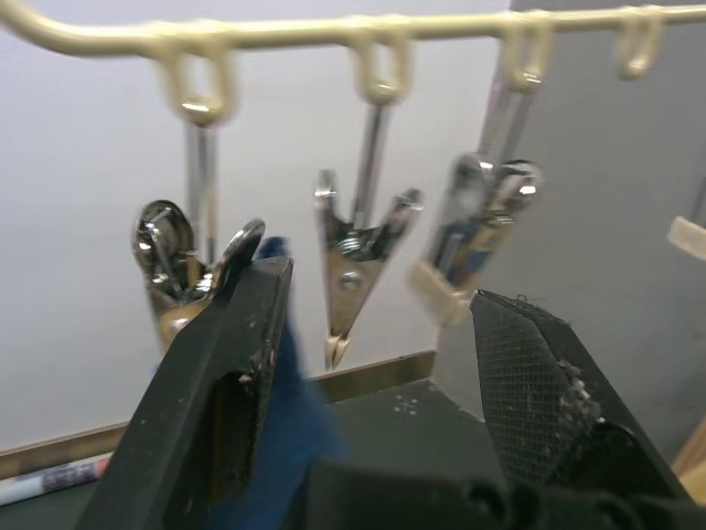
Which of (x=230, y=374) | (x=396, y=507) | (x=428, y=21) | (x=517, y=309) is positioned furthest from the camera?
(x=428, y=21)

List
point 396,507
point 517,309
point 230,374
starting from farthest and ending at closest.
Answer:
1. point 517,309
2. point 230,374
3. point 396,507

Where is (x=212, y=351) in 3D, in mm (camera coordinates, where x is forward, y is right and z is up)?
(66, -21, -13)

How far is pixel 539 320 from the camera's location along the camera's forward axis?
8.0 cm

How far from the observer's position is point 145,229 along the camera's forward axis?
0.359 ft

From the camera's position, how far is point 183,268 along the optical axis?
108 mm

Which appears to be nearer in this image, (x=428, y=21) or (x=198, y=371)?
(x=198, y=371)

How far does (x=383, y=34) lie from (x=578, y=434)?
11.9 cm

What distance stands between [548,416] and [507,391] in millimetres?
13

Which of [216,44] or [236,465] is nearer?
[236,465]

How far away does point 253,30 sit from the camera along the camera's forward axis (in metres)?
0.121

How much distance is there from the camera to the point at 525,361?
7.9 cm

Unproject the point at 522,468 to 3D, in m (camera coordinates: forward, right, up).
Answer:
(0.075, 0.029, -0.036)

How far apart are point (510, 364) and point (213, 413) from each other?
5.5 centimetres

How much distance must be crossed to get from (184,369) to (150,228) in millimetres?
58

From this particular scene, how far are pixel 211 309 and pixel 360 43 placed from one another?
0.097m

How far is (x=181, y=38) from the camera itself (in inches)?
4.08

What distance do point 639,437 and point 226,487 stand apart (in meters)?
0.061

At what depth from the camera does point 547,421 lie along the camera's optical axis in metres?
0.071

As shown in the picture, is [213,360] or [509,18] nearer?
[213,360]

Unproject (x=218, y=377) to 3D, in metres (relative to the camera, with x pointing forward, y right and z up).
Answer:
(0.062, -0.019, -0.016)

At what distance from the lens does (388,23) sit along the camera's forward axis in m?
0.130

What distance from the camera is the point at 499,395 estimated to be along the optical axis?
8.6 centimetres
